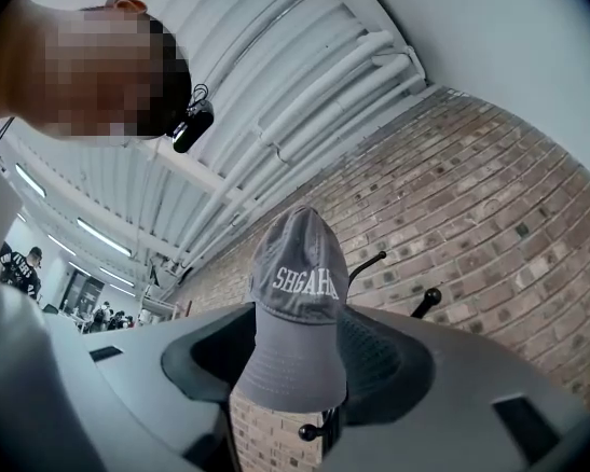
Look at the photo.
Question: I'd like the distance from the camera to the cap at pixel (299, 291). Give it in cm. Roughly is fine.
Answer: 16

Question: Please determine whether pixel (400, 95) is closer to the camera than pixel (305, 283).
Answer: No

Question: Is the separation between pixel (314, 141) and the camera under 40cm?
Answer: No

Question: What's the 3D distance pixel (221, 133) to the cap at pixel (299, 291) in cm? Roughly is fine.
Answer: 154

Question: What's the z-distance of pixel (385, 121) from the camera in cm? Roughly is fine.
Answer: 85

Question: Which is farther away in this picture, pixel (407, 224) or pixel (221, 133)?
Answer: pixel (221, 133)

